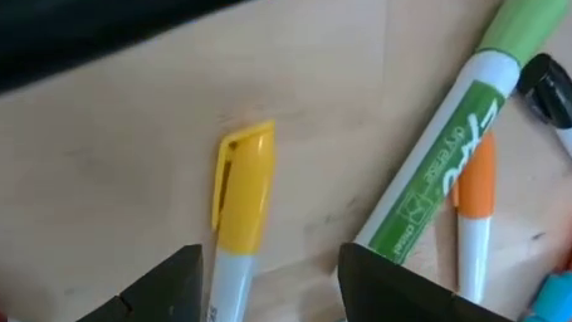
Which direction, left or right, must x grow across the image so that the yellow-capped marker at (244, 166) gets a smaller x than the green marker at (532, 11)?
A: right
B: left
A
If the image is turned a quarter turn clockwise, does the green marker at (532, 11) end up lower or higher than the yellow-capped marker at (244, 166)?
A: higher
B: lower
B
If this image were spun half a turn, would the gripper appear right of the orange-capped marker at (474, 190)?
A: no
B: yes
B
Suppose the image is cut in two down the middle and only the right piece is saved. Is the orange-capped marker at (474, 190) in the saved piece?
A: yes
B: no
A
